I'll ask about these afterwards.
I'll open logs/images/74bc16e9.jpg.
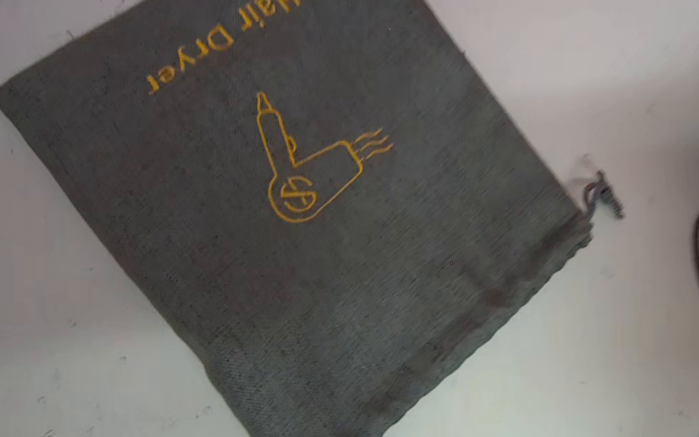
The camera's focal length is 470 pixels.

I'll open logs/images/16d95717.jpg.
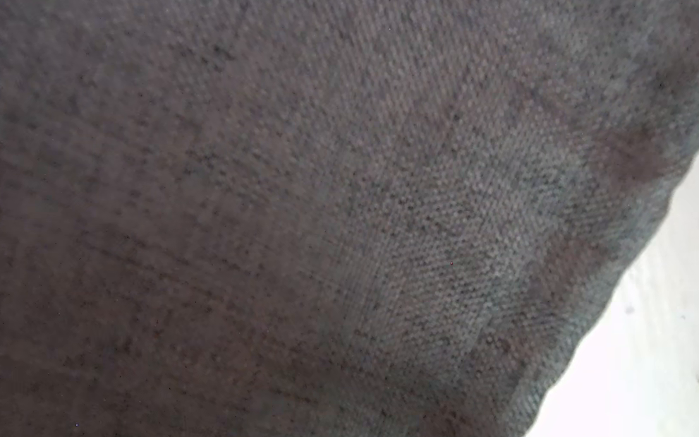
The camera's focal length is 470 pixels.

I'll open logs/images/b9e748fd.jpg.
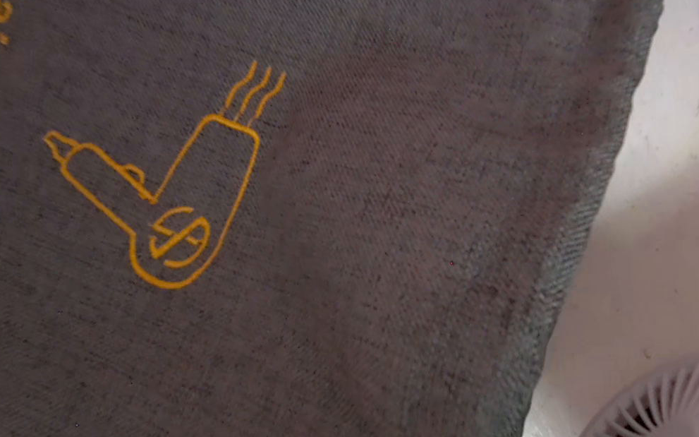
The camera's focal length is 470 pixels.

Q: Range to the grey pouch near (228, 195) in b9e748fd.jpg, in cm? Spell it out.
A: Fifteen centimetres
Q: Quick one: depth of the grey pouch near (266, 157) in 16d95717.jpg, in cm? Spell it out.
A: Eight centimetres
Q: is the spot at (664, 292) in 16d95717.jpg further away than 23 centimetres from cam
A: No
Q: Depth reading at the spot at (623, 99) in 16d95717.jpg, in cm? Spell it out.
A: Eight centimetres
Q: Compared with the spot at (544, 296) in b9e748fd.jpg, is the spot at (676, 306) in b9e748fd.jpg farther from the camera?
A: Yes
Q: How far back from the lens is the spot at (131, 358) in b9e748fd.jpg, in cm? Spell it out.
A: Fifteen centimetres
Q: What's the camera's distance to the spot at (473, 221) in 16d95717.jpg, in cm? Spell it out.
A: Nine centimetres
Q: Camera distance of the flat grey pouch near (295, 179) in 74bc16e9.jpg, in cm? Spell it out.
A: Twenty-six centimetres
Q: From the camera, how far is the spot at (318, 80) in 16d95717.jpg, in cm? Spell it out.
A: Eight centimetres
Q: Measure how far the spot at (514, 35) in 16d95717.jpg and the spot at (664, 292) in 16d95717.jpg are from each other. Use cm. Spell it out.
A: Seven centimetres
